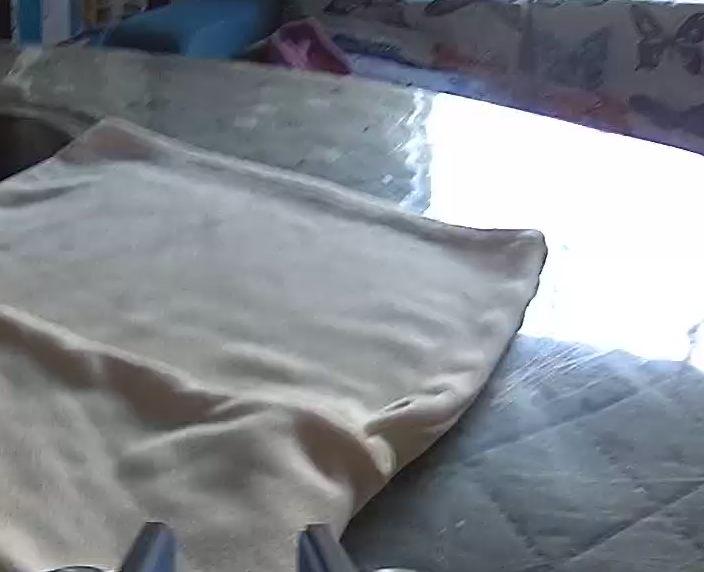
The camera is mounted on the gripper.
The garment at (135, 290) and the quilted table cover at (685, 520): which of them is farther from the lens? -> garment
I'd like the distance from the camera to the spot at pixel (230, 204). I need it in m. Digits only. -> 0.372
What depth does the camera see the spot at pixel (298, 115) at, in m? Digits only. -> 0.562
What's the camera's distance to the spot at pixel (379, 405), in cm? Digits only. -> 24.4
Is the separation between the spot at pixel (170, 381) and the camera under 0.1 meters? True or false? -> false
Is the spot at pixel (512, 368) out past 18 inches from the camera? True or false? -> false
